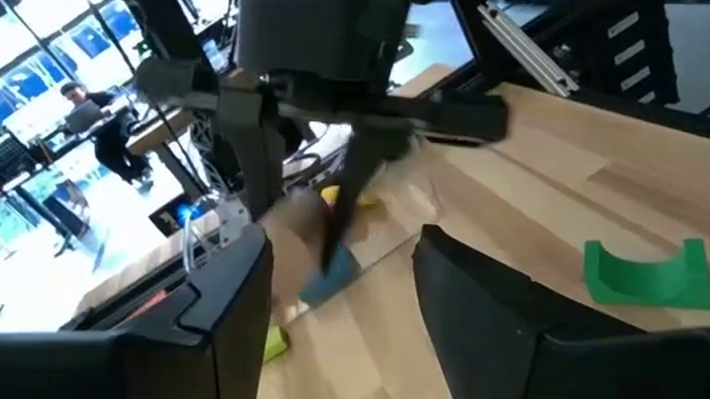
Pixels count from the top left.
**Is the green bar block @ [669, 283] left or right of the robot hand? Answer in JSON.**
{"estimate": "right"}

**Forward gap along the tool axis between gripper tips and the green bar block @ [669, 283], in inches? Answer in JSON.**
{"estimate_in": 4.9}

